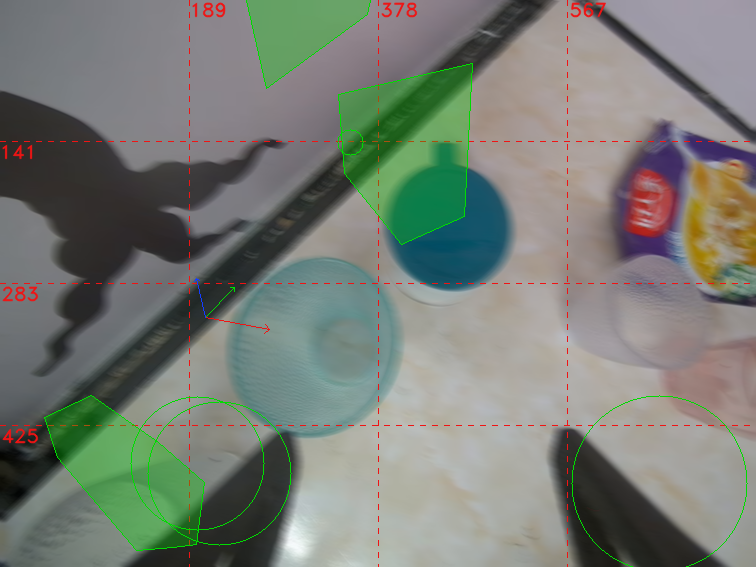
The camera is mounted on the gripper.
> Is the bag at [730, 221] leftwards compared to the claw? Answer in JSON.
{"value": false}
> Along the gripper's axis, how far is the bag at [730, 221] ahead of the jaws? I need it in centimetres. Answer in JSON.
{"value_cm": 23.7}
